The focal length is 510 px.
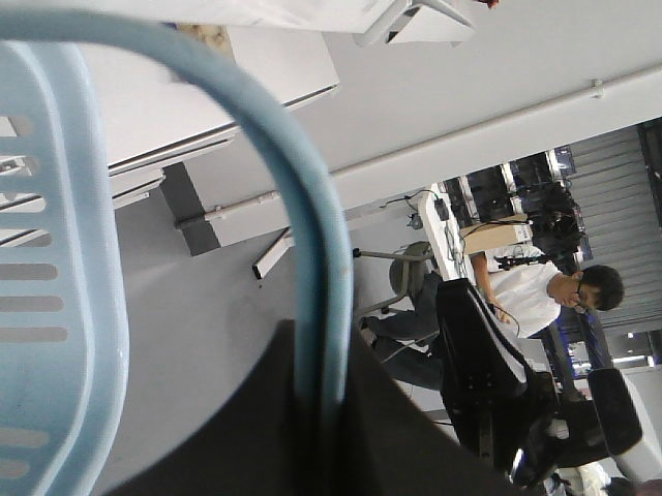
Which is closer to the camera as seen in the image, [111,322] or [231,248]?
[111,322]

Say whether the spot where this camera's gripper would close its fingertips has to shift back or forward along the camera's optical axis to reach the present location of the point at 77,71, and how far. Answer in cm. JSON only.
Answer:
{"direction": "forward", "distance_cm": 9.5}

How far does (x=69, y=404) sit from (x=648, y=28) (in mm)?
1280

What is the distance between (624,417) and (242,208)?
4.274ft

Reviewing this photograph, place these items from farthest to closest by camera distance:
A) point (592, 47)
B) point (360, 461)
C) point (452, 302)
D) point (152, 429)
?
point (152, 429), point (592, 47), point (452, 302), point (360, 461)

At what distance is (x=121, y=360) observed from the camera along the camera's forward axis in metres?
0.260

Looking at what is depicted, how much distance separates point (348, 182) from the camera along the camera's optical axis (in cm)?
138.8

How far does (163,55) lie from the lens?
7.8 centimetres

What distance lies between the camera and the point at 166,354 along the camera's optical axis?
4.850 feet

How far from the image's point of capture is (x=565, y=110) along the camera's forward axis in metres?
1.203

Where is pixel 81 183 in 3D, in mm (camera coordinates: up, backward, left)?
(20, -234, 108)

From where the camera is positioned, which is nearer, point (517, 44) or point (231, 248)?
point (517, 44)

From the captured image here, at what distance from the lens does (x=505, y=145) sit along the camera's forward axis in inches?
49.88

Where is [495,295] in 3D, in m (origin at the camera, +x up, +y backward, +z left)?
(-0.290, -2.190, -0.750)

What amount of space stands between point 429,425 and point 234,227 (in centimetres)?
153.7

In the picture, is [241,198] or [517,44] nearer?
[517,44]

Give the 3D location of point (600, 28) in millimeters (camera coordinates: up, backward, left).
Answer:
(428, -1106, -602)

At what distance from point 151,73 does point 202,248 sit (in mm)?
1128

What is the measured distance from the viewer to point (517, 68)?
1176 mm

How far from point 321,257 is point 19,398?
8.78 inches

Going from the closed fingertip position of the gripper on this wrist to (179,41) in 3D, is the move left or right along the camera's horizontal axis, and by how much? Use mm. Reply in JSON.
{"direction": "left", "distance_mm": 22}

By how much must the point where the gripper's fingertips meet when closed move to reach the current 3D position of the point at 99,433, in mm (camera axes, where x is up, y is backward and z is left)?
(-67, -122, 104)

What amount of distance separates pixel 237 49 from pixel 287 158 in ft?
2.447

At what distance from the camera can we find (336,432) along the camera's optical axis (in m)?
0.073

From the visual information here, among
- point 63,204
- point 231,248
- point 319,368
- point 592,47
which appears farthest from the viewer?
point 231,248

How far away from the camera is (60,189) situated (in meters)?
0.231

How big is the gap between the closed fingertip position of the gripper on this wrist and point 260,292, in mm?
1915
